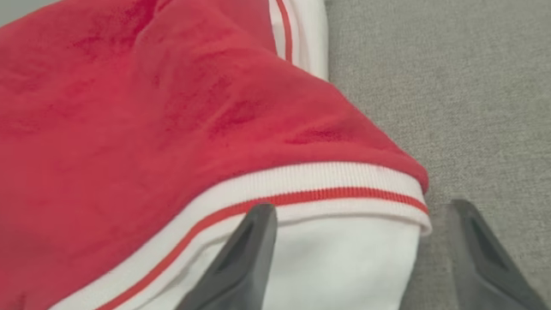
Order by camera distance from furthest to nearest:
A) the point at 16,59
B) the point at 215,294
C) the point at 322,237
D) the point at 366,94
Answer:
1. the point at 16,59
2. the point at 366,94
3. the point at 322,237
4. the point at 215,294

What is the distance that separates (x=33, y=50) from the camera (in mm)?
255

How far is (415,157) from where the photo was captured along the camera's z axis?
0.158 meters

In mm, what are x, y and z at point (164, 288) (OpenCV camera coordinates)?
(-35, 43, 146)

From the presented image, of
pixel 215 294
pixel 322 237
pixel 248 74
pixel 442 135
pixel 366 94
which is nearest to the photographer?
pixel 215 294

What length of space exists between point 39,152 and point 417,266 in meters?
0.182

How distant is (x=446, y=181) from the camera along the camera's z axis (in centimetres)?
14.6

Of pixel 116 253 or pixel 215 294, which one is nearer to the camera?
pixel 215 294

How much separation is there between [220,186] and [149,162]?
0.158ft

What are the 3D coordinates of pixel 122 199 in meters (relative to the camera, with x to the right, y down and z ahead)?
(-0.056, 0.016, 0.170)

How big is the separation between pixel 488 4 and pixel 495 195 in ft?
0.400

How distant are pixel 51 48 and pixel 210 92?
0.152 m

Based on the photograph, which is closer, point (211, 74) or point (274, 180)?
point (274, 180)

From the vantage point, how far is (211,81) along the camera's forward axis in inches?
5.73

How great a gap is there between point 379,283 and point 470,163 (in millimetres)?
67

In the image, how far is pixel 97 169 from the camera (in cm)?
19.3

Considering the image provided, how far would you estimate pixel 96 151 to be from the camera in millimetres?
203

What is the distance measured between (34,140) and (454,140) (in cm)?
20.0

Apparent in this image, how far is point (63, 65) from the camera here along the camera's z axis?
0.251m

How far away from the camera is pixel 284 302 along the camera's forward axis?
0.372 ft

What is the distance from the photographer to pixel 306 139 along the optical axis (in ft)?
0.424

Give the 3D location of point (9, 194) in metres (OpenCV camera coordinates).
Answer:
(-0.109, 0.016, 0.197)
